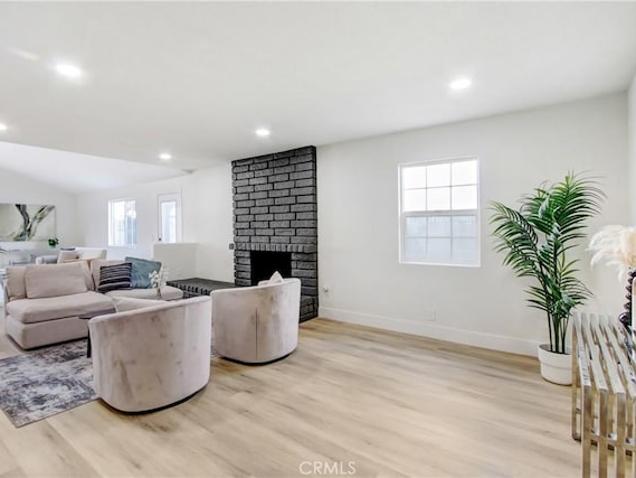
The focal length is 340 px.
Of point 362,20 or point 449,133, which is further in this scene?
point 449,133

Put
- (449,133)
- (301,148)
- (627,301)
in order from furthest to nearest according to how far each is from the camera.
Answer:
(301,148)
(449,133)
(627,301)

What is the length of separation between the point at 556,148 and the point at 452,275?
1.52 metres

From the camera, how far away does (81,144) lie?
4.38 metres

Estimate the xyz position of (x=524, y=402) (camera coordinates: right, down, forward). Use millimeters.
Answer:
(1452, 1149, 2468)

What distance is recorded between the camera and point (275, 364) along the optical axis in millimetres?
3120

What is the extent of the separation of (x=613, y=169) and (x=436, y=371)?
2.25 m

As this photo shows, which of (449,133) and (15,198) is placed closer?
(449,133)

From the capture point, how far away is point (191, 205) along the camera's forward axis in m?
6.43

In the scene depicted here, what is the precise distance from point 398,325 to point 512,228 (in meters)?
1.69

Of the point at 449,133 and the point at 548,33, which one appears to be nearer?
the point at 548,33

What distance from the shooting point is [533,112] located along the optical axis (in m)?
3.28

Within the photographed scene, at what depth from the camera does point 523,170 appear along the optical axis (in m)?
3.33

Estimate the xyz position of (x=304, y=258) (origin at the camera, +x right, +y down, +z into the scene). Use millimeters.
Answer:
(-193, 265, 4785)

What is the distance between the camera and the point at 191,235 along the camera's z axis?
640 cm

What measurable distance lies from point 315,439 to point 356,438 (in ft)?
0.78

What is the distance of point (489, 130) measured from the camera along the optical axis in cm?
350

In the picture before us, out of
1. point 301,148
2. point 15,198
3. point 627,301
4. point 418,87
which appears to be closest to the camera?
point 627,301

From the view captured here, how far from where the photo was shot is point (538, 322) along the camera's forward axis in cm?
330

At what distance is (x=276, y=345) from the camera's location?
316 centimetres

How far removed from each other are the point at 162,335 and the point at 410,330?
2750 mm

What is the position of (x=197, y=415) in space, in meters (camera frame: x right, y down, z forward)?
(-0.80, 1.17, 2.25)

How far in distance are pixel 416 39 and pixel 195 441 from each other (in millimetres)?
2689
